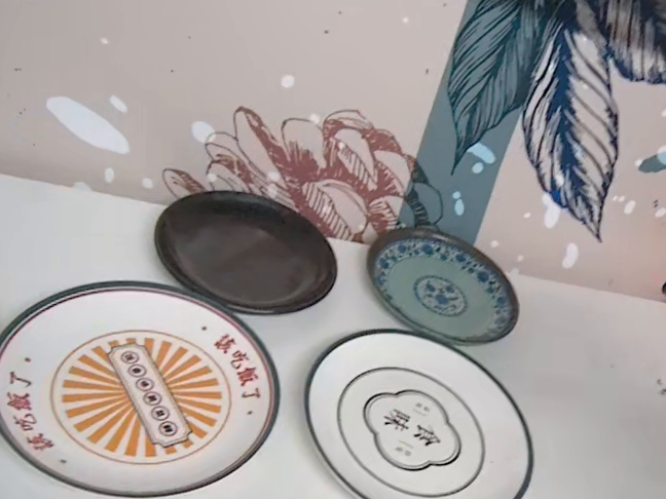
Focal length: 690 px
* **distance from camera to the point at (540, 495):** 49.5 cm
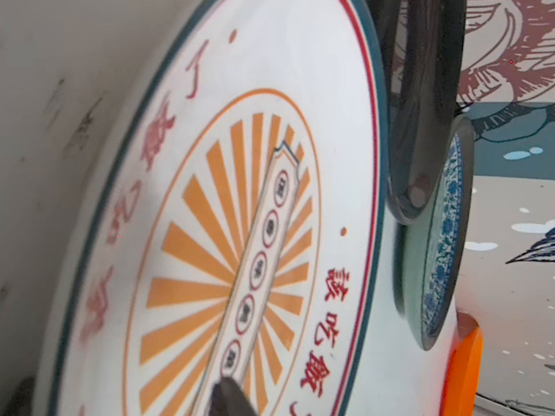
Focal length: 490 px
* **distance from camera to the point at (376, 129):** 21.2 cm
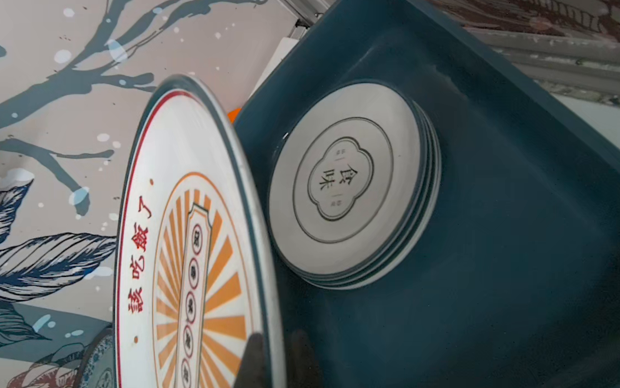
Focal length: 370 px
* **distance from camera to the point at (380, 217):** 31.0 cm
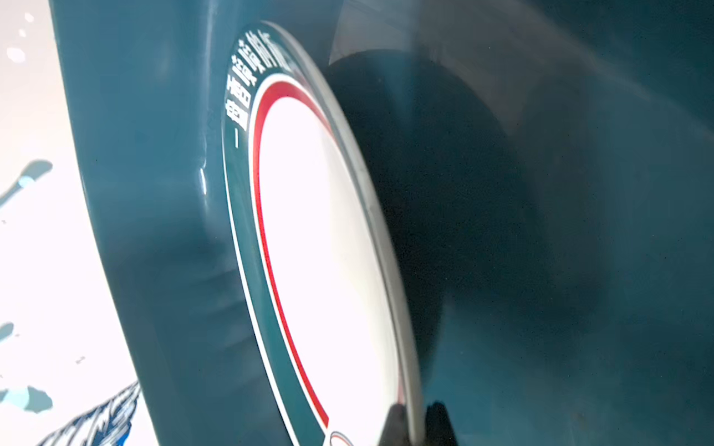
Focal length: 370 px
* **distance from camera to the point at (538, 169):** 8.4 cm
